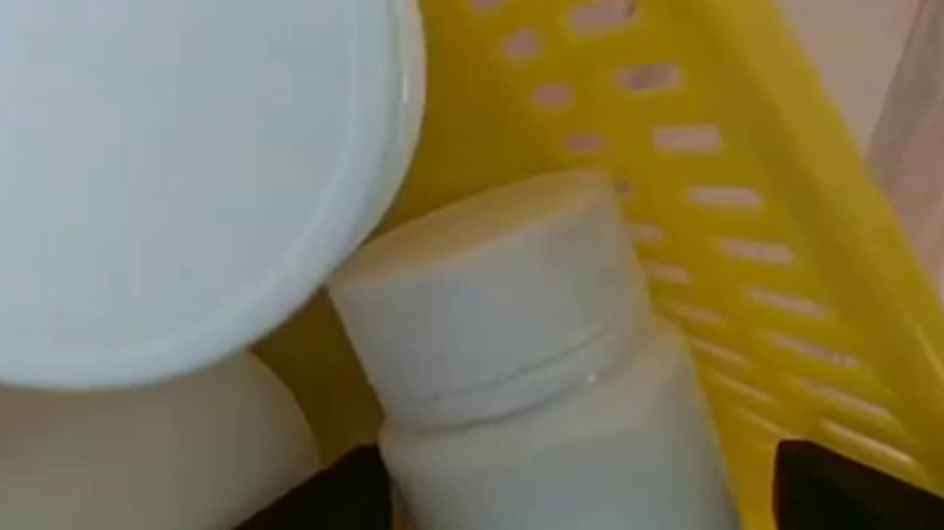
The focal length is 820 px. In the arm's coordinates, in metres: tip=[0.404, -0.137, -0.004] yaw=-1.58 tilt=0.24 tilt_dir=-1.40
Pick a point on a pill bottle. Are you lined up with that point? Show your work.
Pill bottle: pixel (557, 523)
Going straight down, the gripper lands at: (576, 466)
Error right in the picture ≈ -0.009 m
Error up in the picture ≈ 0.006 m, after correcting for the viewing angle (in raw pixels, the point is below the landing spot)
Picture right, in the arm's axes = (cos(yaw), sin(yaw)) = (cos(-1.58), sin(-1.58)) = (-0.009, -1.000)
Picture up, in the arm's axes = (-sin(yaw), cos(yaw)) = (1.000, -0.009)
Move = error right × picture right + error up × picture up = -0.009 × (-0.009, -1.000) + 0.006 × (1.000, -0.009) = (0.006, 0.009) m
Goal = tip + move = (0.404, -0.137) + (0.006, 0.009) = (0.410, -0.128) m
Length of the move = √(0.006² + 0.009²) = 0.011 m
Lined up (within 0.02 m)? 0.011 < 0.02, so yes
